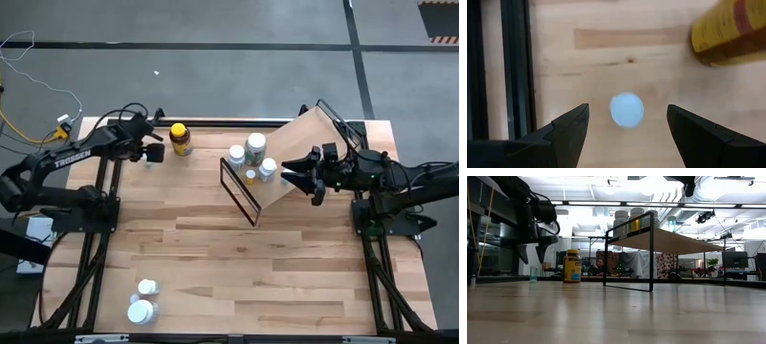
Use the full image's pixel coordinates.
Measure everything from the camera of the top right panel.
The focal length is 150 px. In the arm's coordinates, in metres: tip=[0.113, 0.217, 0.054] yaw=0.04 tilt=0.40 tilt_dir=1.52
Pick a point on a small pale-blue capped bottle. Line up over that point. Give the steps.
Small pale-blue capped bottle: pixel (626, 109)
Going straight down, the gripper lands at: (630, 110)
Offset right in the image ≈ -0.002 m
Offset up in the image ≈ 0.000 m
Image right, in the arm's axes = (cos(yaw), sin(yaw)) = (cos(0.04), sin(0.04)) = (0.999, 0.040)
Image up, in the arm's axes = (-sin(yaw), cos(yaw)) = (-0.040, 0.999)
Move = offset right × image right + offset up × image up = -0.002 × (0.999, 0.040) + 0.000 × (-0.040, 0.999) = (-0.002, 0.000) m
New position = tip + move = (0.113, 0.217) + (-0.002, 0.000) = (0.111, 0.217) m
Length of the move = √((-0.002)² + 0.000²) = 0.002 m
Lined up before moving (within 0.02 m)? 0.002 < 0.02, so yes
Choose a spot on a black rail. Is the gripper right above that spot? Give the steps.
Black rail: pixel (516, 70)
Going straight down, the gripper lands at: (630, 110)
Offset right in the image ≈ -0.112 m
Offset up in the image ≈ 0.036 m
Image right, in the arm's axes = (cos(yaw), sin(yaw)) = (cos(0.04), sin(0.04)) = (0.999, 0.040)
Image up, in the arm's axes = (-sin(yaw), cos(yaw)) = (-0.040, 0.999)
Move = offset right × image right + offset up × image up = -0.112 × (0.999, 0.040) + 0.036 × (-0.040, 0.999) = (-0.113, 0.031) m
New position = tip + move = (0.113, 0.217) + (-0.113, 0.031) = (0.000, 0.248) m
Length of the move = √((-0.113)² + 0.031²) = 0.117 m
Lined up (within 0.02 m)? 0.117 ≥ 0.02, so no
